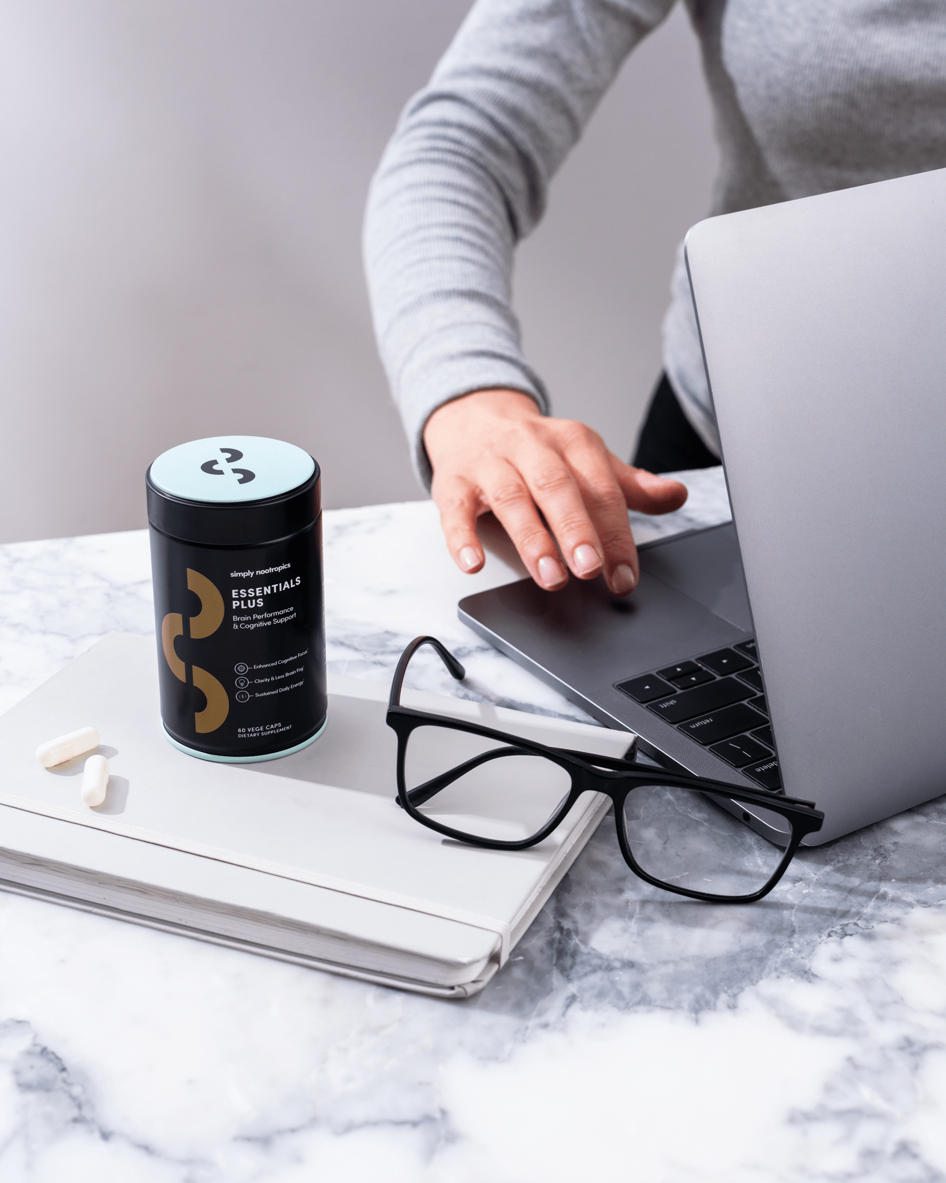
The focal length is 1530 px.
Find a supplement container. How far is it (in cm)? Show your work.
Position in the image: (238, 596)
Opposite edges: (231, 435), (245, 759)
Apparent span = √((245 − 231)² + (759 − 435)²) = 324 px
Physical span ≈ 11.3 cm
Depth = focal length × physical span / apparent span = 1530 × 11.3 / 324 = 53.4 cm
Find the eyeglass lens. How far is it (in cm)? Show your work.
Position in the image: (481, 784)
Opposite edges: (405, 761), (558, 807)
Apparent span = √((558 − 405)² + (807 − 761)²) = 160 px
Physical span ≈ 5.7 cm
Depth = focal length × physical span / apparent span = 1530 × 5.7 / 160 = 54.5 cm
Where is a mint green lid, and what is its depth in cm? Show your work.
Position in the image: (232, 469)
Opposite edges: (151, 473), (315, 465)
Apparent span = √((315 − 151)² + (473 − 465)²) = 164 px
Physical span ≈ 5.7 cm
Depth = focal length × physical span / apparent span = 1530 × 5.7 / 164 = 53.2 cm
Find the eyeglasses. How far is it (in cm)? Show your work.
Position in the image: (554, 782)
Opposite edges: (397, 747), (791, 856)
Apparent span = √((791 − 397)² + (856 − 747)²) = 409 px
Physical span ≈ 14.5 cm
Depth = focal length × physical span / apparent span = 1530 × 14.5 / 409 = 54.2 cm
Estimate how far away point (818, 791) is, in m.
0.534
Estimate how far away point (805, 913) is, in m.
0.524
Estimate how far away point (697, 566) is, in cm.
74.2
